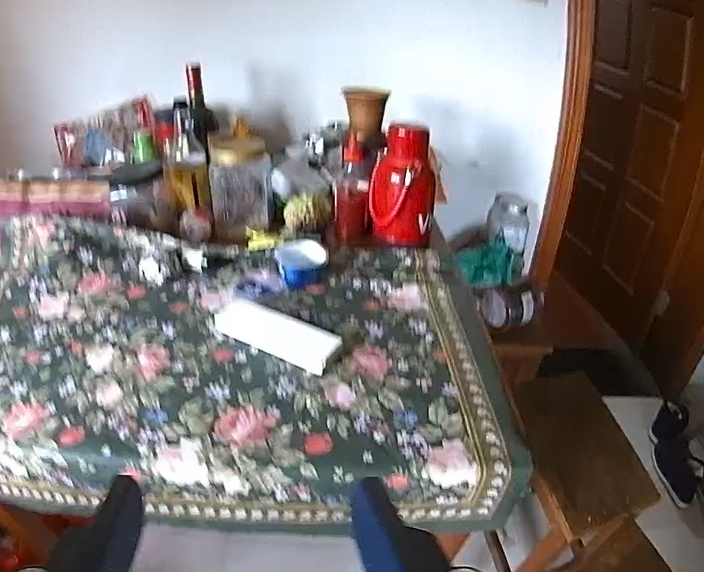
Q: Say which is nearer to the lens: the blue bowl at <303, 261> or the long white box at <279, 333>.
A: long white box
Q: Find the difference in distance from the camera, the crumpled white scrap at <150, 268> versus the floral tablecloth at <179, 417>. Answer in centimeters. Round it.
A: 18
Q: What distance separates the spot at pixel <228, 213> from the camera? Answer in centimeters. Round it.
A: 72
Q: I'd like the distance from the camera to the red thermos at <401, 195>. Answer in centimeters. Round it.
A: 68
Q: Could you estimate how far the wooden bench at <585, 462> is from the camera? Answer in centimeters. Round it.
A: 72
